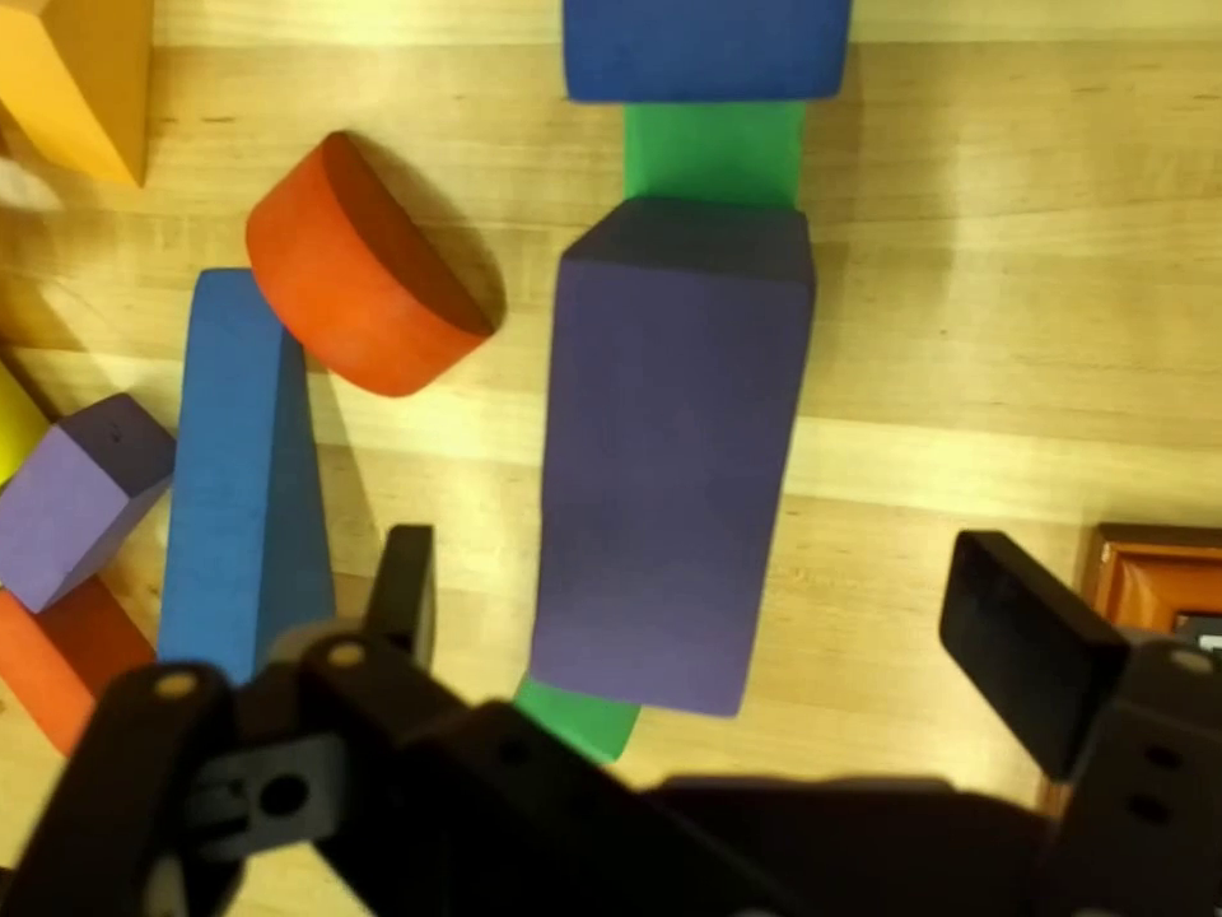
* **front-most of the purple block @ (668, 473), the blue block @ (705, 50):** The blue block.
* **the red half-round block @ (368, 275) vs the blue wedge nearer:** The red half-round block.
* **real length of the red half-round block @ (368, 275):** 3 inches.
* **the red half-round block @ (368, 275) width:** 2 inches.
